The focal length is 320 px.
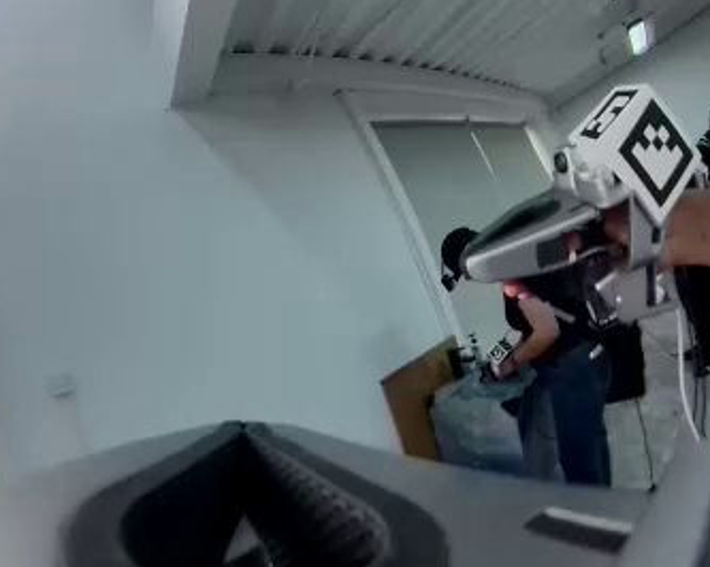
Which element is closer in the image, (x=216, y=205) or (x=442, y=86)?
(x=216, y=205)

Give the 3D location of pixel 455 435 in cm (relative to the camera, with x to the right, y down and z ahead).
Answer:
(51.2, 72.8, 155.0)

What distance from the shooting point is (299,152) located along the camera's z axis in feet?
5.21

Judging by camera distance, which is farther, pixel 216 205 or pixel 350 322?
pixel 350 322

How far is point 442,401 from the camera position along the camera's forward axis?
5.167 feet

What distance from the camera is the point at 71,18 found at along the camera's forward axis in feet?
3.15

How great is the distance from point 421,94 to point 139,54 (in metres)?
2.08

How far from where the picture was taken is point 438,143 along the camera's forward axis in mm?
2633

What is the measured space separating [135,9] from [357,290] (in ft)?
6.82

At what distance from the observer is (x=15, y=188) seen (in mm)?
761

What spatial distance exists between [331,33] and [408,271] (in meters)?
1.43

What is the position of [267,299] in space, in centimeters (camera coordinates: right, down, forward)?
(-36.1, 7.0, 131.6)

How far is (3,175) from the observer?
72.9cm

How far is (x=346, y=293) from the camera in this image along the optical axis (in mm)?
1560

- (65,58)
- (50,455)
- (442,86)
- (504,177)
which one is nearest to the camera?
(50,455)

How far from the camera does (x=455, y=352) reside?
1.76 metres

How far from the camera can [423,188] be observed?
233.1cm

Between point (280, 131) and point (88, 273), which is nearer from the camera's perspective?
point (88, 273)

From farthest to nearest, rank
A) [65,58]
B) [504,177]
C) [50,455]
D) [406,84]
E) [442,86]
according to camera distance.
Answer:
[504,177] → [442,86] → [406,84] → [65,58] → [50,455]

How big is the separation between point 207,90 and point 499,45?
259.6cm

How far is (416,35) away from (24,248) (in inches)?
101.58

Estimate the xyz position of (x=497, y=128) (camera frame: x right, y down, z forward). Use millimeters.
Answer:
(1679, -1673, 3481)

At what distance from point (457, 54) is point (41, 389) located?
11.182ft
